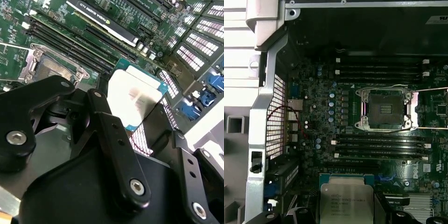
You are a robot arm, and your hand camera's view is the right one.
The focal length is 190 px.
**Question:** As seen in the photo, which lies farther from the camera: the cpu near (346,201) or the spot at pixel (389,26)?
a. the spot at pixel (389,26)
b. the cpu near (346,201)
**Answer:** a

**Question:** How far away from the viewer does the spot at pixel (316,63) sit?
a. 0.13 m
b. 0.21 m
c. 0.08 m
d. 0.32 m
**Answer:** d

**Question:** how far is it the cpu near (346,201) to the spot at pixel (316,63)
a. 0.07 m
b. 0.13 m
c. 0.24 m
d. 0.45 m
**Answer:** c

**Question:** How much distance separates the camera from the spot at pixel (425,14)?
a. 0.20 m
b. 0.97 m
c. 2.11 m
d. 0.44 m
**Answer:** a

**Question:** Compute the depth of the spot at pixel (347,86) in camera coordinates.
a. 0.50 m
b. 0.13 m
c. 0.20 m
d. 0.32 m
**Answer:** d

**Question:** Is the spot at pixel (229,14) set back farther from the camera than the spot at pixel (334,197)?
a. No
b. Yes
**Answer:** b

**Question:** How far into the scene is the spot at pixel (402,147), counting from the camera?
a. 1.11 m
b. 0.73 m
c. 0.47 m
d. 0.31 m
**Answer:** d

